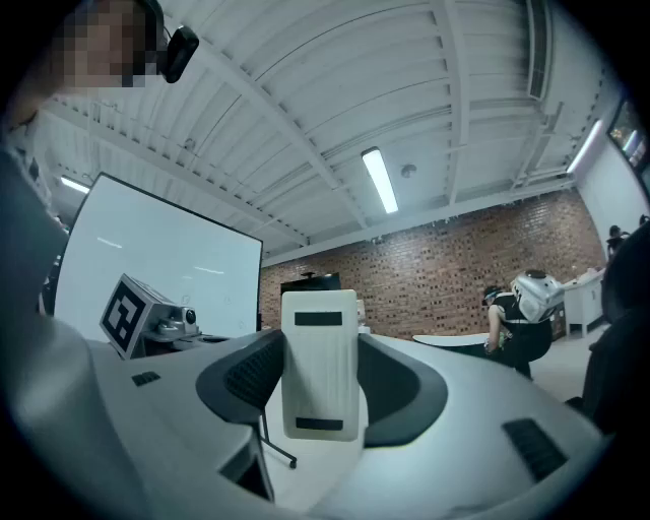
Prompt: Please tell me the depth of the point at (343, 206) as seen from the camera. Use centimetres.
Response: 230.9

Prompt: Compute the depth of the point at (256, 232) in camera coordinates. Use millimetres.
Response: 2823

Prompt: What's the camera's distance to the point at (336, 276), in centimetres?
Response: 206.3

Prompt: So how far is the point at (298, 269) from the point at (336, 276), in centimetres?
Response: 137.5

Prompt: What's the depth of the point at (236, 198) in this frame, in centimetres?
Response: 194.5

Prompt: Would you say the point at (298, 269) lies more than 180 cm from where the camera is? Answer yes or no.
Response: Yes

